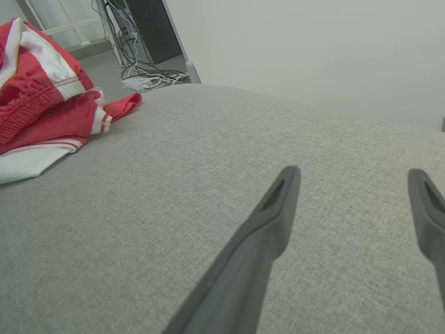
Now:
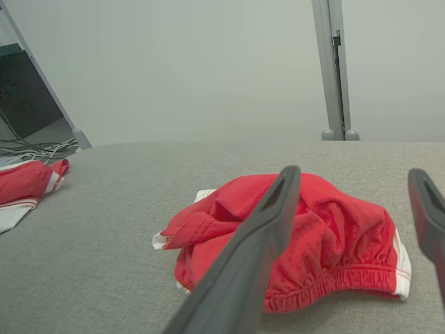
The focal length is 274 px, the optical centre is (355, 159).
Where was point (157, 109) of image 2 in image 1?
[261, 54]
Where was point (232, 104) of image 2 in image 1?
[339, 60]
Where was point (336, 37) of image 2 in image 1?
out of view
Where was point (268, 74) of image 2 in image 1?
[393, 25]
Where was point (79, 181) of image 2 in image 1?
[135, 127]
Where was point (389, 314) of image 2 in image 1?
out of view
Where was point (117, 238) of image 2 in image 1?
[111, 252]
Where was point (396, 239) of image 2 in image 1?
out of view
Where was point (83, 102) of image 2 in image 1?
[197, 35]
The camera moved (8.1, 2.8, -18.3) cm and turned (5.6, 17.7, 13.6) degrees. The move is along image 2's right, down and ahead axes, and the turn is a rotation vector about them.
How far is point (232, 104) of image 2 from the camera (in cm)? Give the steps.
Same point in image 1: (339, 60)
Lens distortion: small
Without the rotation = (339, 60) rotated by (-5.6, -17.7, -13.6) degrees = (231, 100)
Disparity in y = 100 − 104 = -4 px, too small to triangulate
Depth ≈ 78.4 cm
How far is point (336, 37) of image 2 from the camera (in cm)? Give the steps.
Same point in image 1: out of view, so can't triangulate
Depth ≈ 64.3 cm
